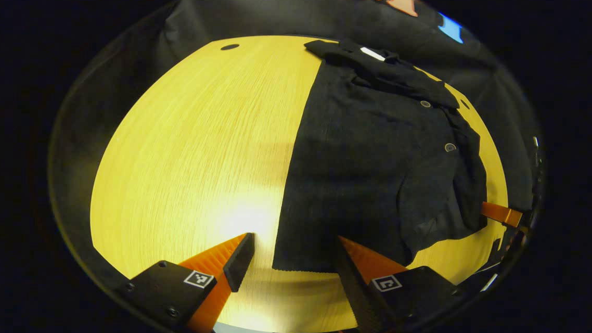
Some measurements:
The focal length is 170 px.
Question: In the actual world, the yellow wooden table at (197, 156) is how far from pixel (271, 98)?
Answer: 12.6 cm

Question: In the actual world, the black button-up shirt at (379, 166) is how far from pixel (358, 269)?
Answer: 11.6 cm

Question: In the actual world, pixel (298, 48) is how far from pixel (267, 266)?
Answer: 44.5 cm

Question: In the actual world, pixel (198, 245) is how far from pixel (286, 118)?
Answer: 18.6 cm

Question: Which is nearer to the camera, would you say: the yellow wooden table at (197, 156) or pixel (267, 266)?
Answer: pixel (267, 266)

